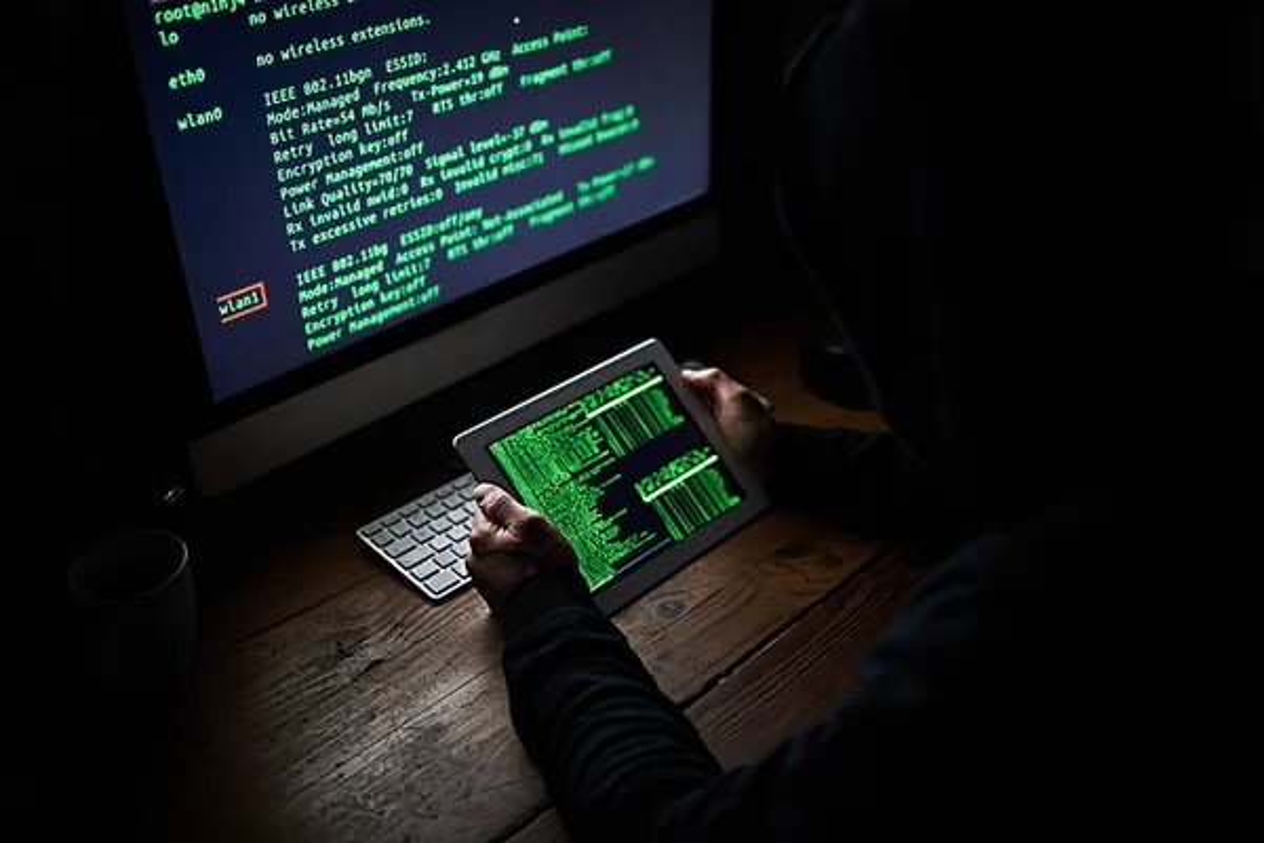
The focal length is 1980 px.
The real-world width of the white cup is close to 9 cm.
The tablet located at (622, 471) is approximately 26 cm in width.
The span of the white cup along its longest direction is 14 cm.
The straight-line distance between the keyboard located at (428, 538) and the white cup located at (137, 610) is 32 cm.
